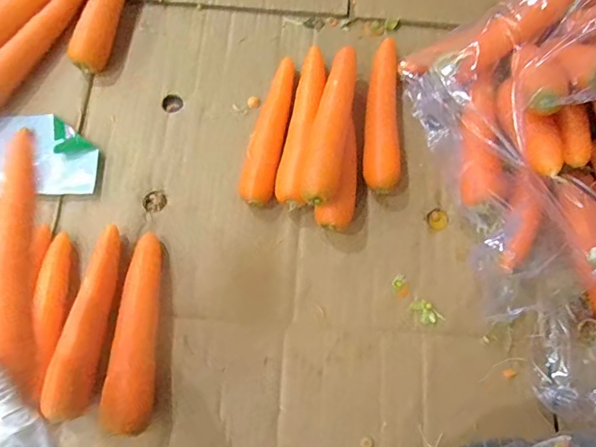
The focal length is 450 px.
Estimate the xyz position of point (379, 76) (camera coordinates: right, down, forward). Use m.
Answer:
(0.090, -0.163, 0.503)

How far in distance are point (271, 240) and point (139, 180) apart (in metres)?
0.157

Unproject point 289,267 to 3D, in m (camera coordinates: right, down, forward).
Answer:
(-0.009, 0.044, 0.458)

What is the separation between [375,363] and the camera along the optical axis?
43.0 cm

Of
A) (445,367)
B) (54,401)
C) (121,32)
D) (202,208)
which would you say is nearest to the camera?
(54,401)

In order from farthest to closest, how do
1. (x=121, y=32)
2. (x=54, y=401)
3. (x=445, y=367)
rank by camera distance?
(x=121, y=32) > (x=445, y=367) > (x=54, y=401)

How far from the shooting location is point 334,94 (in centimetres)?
45.5

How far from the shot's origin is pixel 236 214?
0.475 metres

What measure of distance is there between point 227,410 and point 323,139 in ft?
0.876

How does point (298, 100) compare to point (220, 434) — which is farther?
point (298, 100)

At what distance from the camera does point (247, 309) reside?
1.467ft

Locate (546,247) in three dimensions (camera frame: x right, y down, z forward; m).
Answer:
(0.239, 0.023, 0.438)

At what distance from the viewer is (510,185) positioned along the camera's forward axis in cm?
43.4

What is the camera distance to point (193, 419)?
41.5 cm

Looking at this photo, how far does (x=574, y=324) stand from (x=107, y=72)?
1.841ft

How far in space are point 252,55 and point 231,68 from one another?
30 mm

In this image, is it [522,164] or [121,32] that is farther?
[121,32]

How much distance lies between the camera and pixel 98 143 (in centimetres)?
49.9

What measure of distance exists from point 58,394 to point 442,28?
0.554 meters

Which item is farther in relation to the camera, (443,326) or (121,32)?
(121,32)

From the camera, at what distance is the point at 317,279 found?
0.454 metres

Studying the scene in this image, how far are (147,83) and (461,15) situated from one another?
375mm

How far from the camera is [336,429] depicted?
410 mm
